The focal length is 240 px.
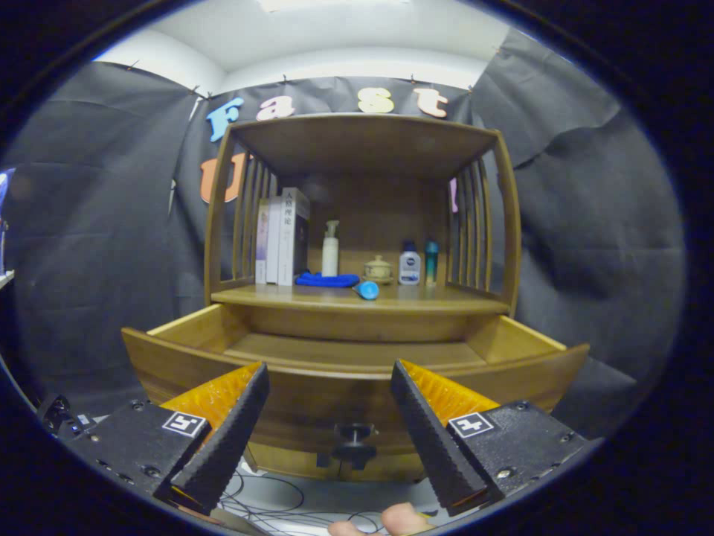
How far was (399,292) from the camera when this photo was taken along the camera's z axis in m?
0.521

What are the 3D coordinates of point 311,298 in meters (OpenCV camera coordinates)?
(-0.079, 0.060, 0.411)

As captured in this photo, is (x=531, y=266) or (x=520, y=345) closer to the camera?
(x=520, y=345)

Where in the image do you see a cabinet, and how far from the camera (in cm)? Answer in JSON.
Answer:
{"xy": [365, 141], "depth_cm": 46.7}

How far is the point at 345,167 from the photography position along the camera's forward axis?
2.066 feet

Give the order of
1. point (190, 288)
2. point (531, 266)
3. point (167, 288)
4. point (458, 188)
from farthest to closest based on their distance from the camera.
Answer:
point (190, 288)
point (167, 288)
point (531, 266)
point (458, 188)

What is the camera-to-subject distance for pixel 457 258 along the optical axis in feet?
2.110

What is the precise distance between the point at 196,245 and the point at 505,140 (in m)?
1.687

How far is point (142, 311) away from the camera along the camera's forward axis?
2.488 ft

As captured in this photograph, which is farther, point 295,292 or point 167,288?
point 167,288

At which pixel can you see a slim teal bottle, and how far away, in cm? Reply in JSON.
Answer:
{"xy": [431, 261], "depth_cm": 68.2}

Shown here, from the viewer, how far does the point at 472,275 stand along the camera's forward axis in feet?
1.760

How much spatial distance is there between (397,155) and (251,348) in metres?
0.596

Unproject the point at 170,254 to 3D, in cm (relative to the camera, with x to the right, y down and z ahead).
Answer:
(-94.2, -8.6, 94.5)

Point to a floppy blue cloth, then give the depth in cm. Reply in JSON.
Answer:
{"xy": [326, 280], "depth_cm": 58.1}

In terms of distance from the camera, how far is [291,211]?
1.808 ft

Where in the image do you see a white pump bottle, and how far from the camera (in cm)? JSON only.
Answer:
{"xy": [330, 249], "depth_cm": 67.0}

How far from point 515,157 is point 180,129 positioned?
1.794 metres

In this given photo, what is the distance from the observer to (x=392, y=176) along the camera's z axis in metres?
0.683

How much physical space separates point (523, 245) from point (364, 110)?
1121mm

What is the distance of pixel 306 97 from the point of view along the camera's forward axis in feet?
3.399

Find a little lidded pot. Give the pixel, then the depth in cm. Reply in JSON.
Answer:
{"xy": [378, 269], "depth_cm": 63.4}
